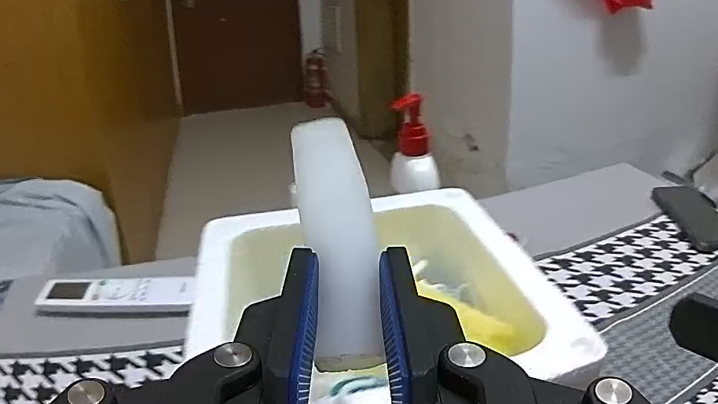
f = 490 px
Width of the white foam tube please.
17 mm
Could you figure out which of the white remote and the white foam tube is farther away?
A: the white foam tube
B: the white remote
B: the white remote
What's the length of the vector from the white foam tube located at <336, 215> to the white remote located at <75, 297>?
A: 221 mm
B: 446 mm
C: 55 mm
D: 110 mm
B: 446 mm
